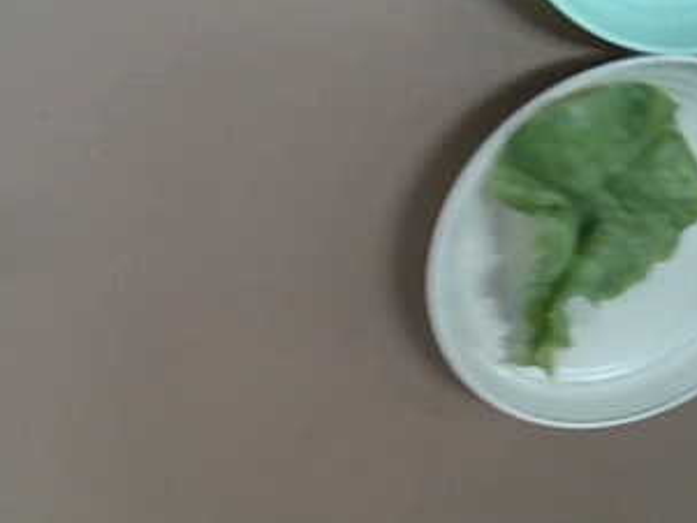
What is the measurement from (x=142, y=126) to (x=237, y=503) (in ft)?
0.717

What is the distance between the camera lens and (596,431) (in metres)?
0.513

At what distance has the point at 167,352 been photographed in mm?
440

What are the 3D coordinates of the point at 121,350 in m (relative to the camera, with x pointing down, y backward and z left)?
(0.044, -0.436, 0.111)

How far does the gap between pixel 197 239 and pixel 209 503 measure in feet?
0.521

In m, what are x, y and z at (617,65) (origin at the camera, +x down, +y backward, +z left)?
(-0.083, -0.387, -0.114)

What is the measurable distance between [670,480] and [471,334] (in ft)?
0.616

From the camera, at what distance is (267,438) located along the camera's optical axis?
1.555ft

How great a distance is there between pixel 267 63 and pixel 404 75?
0.061 m

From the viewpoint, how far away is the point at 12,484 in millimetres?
458

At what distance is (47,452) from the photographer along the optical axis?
45.3 centimetres

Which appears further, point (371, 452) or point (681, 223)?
point (371, 452)

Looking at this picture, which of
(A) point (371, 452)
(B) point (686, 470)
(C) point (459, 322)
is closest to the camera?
(C) point (459, 322)

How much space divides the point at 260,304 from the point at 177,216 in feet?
0.201

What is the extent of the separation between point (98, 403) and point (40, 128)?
14.4 cm

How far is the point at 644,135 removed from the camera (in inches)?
16.47

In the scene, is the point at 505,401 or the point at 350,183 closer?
the point at 350,183

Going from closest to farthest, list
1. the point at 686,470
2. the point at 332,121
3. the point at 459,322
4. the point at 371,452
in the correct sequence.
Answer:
the point at 332,121
the point at 459,322
the point at 371,452
the point at 686,470

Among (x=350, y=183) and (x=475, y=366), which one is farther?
(x=475, y=366)

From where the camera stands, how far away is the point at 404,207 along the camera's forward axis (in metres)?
0.429

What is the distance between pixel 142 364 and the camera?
441mm

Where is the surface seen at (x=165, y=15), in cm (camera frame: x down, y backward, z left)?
(-10.2, -37.0, 7.6)

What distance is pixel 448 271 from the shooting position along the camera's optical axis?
16.82 inches
